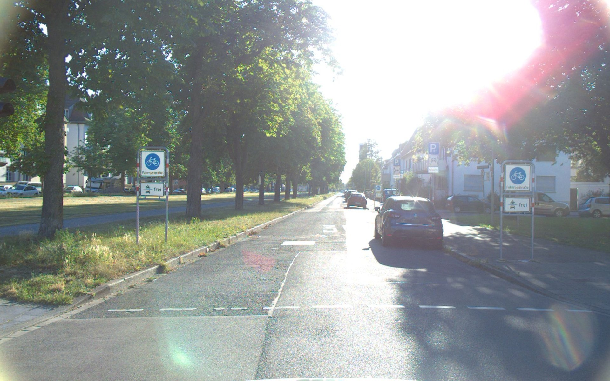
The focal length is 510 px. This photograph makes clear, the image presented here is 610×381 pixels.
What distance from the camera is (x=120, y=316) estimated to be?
688cm

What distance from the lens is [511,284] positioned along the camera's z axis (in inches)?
381

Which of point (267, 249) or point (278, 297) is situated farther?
point (267, 249)

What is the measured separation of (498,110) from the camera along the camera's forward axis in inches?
758

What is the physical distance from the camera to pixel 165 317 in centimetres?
679

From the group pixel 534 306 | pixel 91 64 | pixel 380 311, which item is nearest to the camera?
pixel 380 311

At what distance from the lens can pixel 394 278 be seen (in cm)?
989

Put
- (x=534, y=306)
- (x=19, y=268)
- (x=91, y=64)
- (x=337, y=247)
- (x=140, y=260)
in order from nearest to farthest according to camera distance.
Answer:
(x=534, y=306) < (x=19, y=268) < (x=140, y=260) < (x=91, y=64) < (x=337, y=247)

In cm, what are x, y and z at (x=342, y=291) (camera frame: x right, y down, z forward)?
(52, 161, 830)

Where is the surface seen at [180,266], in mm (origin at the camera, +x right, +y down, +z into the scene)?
(-2866, 1673, 11332)

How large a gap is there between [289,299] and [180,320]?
1.85 meters

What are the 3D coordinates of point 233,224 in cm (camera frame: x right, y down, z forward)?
(-334, 155, 2233)

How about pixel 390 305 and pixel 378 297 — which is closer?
pixel 390 305

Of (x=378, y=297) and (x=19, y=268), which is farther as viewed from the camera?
(x=19, y=268)

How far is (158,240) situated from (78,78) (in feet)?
15.1

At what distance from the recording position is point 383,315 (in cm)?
688

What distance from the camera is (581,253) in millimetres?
13834

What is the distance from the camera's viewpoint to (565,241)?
54.0 feet

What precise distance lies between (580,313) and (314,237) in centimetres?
1248

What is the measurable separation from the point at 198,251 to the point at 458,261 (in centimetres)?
662

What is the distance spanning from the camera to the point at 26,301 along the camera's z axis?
23.3 ft

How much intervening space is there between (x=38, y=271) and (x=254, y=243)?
8759 millimetres

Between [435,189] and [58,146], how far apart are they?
4830 centimetres
